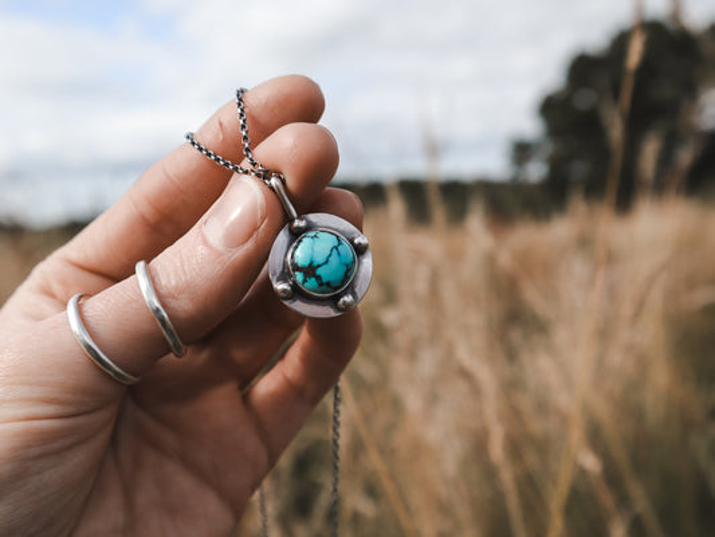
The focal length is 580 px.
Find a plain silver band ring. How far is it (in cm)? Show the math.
Location: (158, 310)
Edges: (137, 263), (180, 357)
Span in the image = sqrt((180 - 137)**2 + (357 - 263)**2) = 103 px
Real span ~ 1.9 cm
Depth = focal length * real span / span in the image = 580 * 1.9 / 103 = 10.7 cm
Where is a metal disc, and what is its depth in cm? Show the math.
Location: (310, 298)
Edges: (282, 230), (356, 305)
Span in the image = sqrt((356 - 282)**2 + (305 - 230)**2) = 105 px
Real span ~ 2.2 cm
Depth = focal length * real span / span in the image = 580 * 2.2 / 105 = 12.2 cm
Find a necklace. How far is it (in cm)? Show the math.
Location: (306, 274)
Edges: (242, 89), (334, 536)
Span in the image = sqrt((334 - 242)**2 + (536 - 89)**2) = 456 px
Real span ~ 9.4 cm
Depth = focal length * real span / span in the image = 580 * 9.4 / 456 = 12.0 cm
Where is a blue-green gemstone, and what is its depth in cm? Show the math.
Location: (322, 262)
Edges: (294, 245), (350, 279)
Span in the image = sqrt((350 - 294)**2 + (279 - 245)**2) = 66 px
Real span ~ 1.4 cm
Depth = focal length * real span / span in the image = 580 * 1.4 / 66 = 12.3 cm
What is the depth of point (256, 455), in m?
0.15
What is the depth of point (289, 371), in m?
0.16
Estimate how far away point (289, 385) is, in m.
0.16
